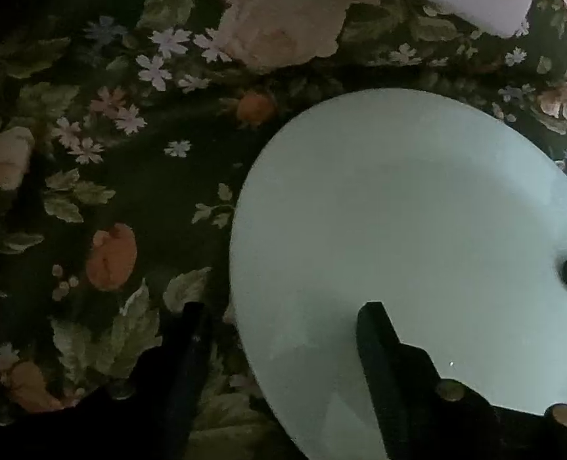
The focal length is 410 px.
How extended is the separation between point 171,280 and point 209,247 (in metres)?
0.018

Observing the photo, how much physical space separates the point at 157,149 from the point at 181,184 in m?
0.021

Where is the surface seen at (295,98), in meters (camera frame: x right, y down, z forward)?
(0.005, -0.060, 0.178)

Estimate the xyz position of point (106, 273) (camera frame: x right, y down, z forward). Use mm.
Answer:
(-61, 15, 128)

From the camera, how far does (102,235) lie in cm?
13.5

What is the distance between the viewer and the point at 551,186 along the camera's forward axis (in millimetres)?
171

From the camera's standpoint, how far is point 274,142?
5.81 inches

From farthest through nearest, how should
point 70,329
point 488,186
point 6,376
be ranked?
point 488,186
point 70,329
point 6,376

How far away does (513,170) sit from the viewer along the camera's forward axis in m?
0.173

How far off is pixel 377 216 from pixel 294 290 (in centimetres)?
4.8

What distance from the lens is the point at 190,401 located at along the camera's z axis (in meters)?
0.087

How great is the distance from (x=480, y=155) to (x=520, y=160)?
0.080ft

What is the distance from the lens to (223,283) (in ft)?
0.429

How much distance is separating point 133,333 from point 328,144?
9.9cm

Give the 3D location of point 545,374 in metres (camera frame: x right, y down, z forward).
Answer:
(0.104, 0.059, 0.128)

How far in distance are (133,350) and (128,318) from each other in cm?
1.1

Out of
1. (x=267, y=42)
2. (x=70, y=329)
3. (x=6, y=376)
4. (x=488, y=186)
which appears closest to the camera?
(x=6, y=376)

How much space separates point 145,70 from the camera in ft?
0.474

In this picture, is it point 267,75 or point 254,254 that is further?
point 267,75

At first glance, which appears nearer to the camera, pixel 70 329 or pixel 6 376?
pixel 6 376

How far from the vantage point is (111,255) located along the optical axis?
0.432 feet

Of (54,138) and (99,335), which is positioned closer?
(99,335)

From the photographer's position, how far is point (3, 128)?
0.389ft
